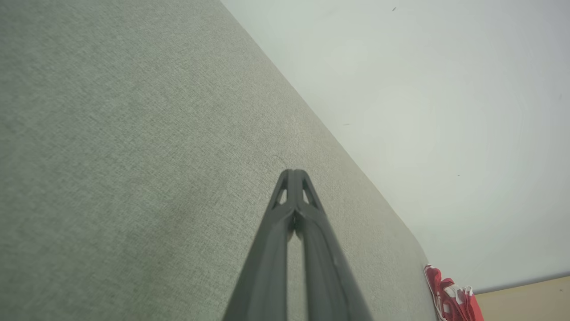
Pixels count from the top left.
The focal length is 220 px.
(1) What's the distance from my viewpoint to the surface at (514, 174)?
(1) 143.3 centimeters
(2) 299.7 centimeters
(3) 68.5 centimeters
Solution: 3
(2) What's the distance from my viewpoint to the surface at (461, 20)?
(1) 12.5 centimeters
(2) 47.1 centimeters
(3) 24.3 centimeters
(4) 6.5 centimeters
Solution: 2
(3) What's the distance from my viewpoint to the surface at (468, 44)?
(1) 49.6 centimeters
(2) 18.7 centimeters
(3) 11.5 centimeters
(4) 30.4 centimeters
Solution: 1
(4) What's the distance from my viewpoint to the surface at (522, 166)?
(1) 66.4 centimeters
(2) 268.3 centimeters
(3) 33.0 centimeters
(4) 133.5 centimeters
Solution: 1
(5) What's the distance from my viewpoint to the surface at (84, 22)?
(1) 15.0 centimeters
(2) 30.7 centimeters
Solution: 1
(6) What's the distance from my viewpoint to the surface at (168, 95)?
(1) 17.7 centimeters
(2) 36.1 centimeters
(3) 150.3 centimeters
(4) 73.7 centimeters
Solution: 1
